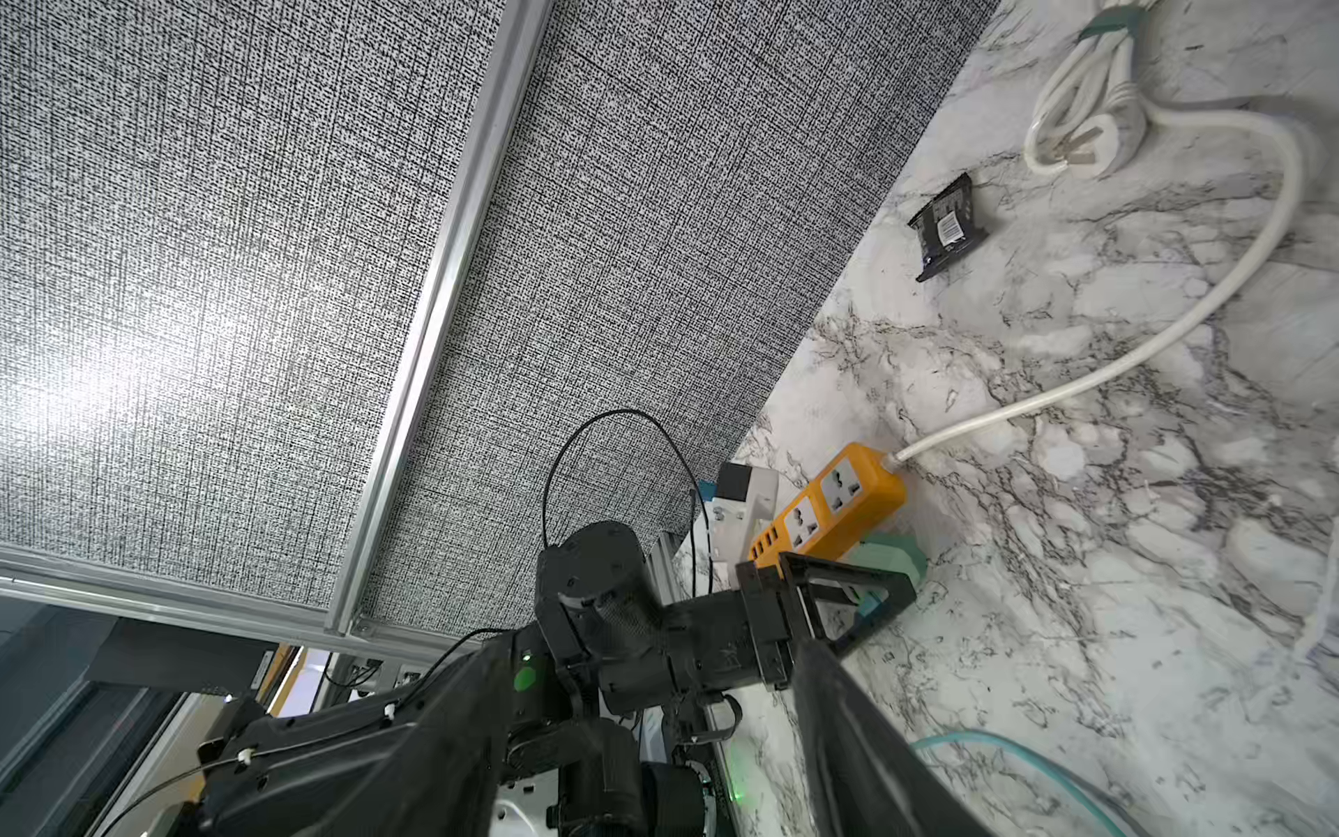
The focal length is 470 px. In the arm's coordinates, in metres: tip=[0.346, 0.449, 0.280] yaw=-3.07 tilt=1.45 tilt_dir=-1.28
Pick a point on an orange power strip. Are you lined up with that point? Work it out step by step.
Orange power strip: pixel (834, 504)
Where the gripper would land if it went straight down: (1262, 832)
Error right in the image ≈ -0.109 m
Error up in the image ≈ 0.206 m
Image right, in the arm's axes = (cos(yaw), sin(yaw)) = (cos(-3.07), sin(-3.07)) = (-0.997, -0.072)
Image up, in the arm's axes = (-sin(yaw), cos(yaw)) = (0.072, -0.997)
Move = error right * image right + error up * image up = -0.109 * (-0.997, -0.072) + 0.206 * (0.072, -0.997) = (0.124, -0.198) m
Goal = tip + move = (0.346, 0.449) + (0.124, -0.198) = (0.470, 0.251) m
Distance to move = sqrt(0.124^2 + (-0.198)^2) = 0.234 m
Lined up (within 0.02 m)? 0.234 >= 0.02, so no
